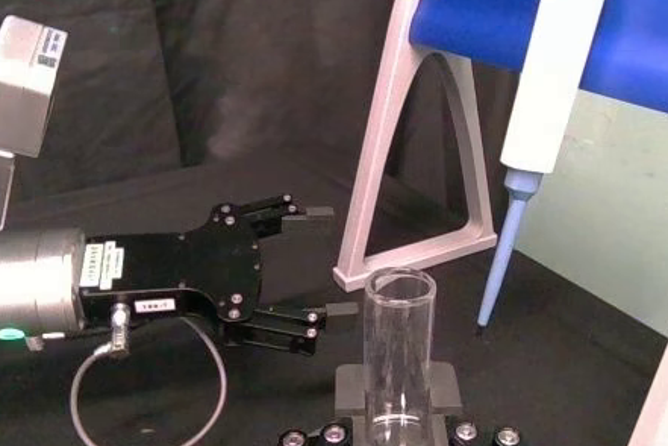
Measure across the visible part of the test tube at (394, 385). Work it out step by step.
Real size: about 1.5 cm
Opposite edges: (365, 386), (429, 385)
Size in pixels = sqrt((429 - 365)^2 + (386 - 385)^2) = 64 px
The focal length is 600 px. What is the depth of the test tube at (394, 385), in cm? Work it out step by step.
Depth = focal length * real size / size in pixels = 600 * 1.5 / 64 = 14.1 cm
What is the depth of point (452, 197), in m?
0.95
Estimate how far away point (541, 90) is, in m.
0.30
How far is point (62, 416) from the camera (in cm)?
38.7
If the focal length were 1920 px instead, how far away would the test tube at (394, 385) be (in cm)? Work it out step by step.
Depth = focal length * real size / size in pixels = 1920 * 1.5 / 64 = 45.0 cm
